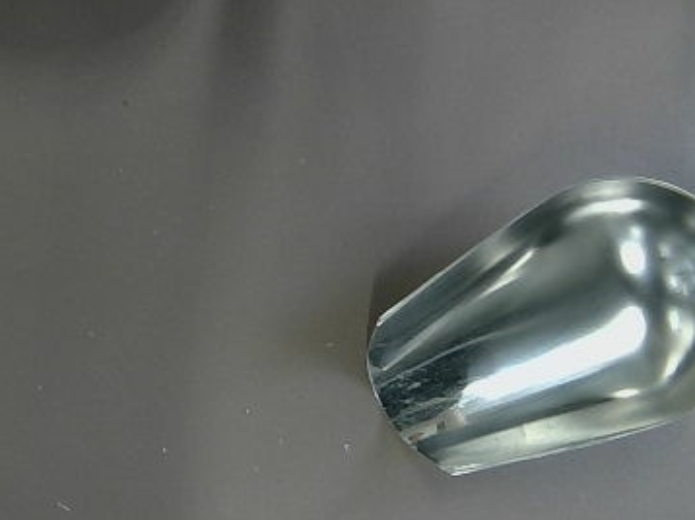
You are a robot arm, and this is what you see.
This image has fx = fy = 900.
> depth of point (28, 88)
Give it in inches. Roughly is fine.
Depth: 14 in.
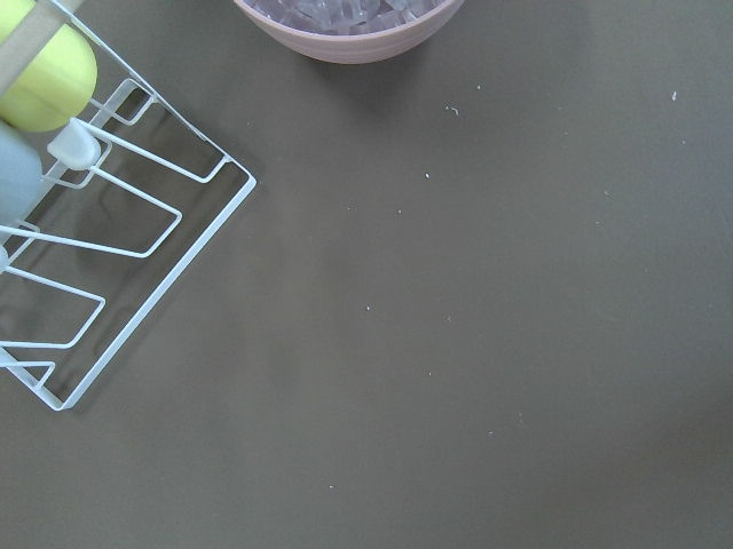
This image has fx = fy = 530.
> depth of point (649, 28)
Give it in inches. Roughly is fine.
Depth: 16 in.
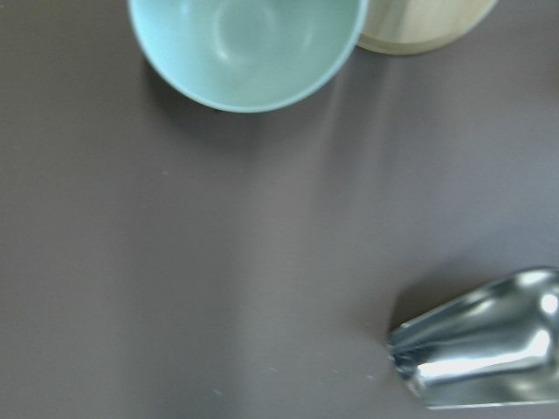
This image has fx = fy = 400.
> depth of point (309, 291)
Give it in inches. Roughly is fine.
Depth: 12 in.
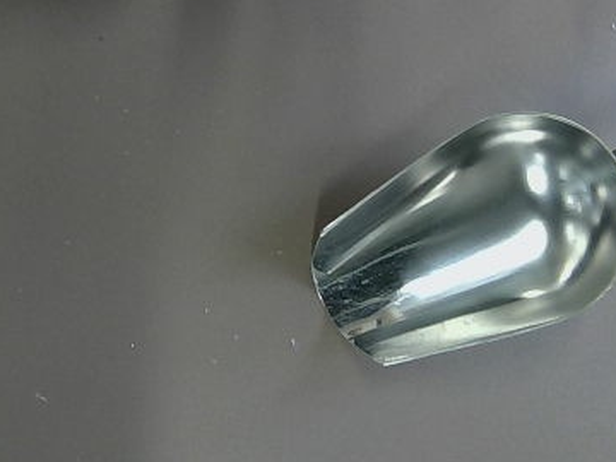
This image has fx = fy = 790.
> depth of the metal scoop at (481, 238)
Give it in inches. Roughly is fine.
Depth: 14 in.
